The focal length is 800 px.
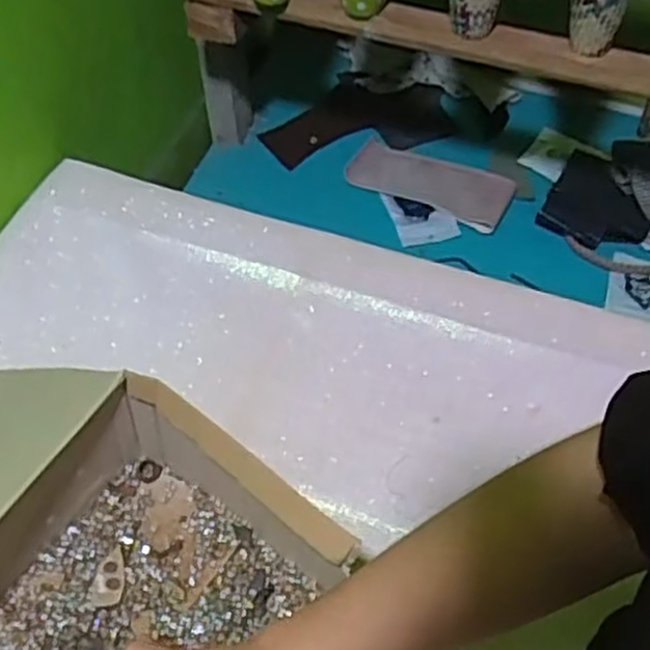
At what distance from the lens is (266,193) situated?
932 millimetres

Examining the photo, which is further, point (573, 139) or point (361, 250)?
point (573, 139)

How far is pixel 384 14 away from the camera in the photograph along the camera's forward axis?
69.2cm

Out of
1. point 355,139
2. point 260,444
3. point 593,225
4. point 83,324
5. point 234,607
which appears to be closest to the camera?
point 234,607

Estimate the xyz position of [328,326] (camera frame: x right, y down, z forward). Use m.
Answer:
(0.003, 0.002, 0.641)

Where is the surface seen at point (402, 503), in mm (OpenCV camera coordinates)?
(56, 129, 565)

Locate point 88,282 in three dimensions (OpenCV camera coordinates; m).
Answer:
(-0.197, -0.034, 0.672)

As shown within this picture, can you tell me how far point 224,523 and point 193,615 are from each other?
0.211 feet

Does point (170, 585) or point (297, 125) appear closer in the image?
point (170, 585)

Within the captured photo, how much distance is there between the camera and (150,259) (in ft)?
2.244

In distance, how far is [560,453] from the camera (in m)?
0.382

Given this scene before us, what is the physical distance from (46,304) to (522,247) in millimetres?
490

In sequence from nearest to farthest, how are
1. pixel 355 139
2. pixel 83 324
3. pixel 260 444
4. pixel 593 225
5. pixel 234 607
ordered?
pixel 234 607 → pixel 260 444 → pixel 83 324 → pixel 593 225 → pixel 355 139

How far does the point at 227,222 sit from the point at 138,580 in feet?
1.048

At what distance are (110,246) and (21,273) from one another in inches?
2.99

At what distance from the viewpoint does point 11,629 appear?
0.495 metres

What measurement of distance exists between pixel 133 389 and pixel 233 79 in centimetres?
54.2

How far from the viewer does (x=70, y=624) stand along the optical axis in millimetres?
494

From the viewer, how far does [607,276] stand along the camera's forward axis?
846 millimetres

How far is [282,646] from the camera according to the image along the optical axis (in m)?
0.387

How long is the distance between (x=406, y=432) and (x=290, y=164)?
45.2 centimetres

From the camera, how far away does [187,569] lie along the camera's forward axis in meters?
0.517

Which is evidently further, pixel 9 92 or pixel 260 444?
pixel 9 92
